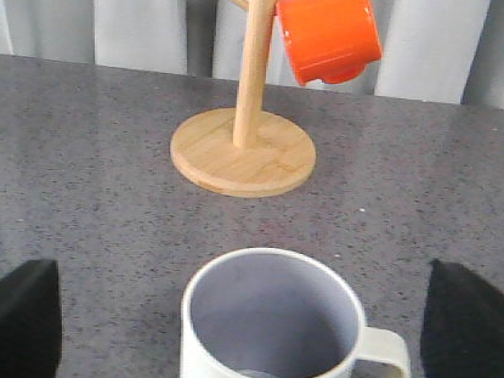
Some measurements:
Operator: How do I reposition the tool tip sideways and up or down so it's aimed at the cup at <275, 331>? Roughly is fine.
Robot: right by 14 millimeters, down by 133 millimeters
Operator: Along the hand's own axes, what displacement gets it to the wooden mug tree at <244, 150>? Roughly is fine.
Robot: left by 4 millimeters, down by 107 millimeters, forward by 401 millimeters
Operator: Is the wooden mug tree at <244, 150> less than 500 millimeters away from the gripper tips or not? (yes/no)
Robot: yes
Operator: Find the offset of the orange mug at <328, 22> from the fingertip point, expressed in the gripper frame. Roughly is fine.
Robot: right by 58 millimeters, up by 10 millimeters, forward by 355 millimeters
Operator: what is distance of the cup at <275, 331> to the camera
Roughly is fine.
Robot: 329 millimeters
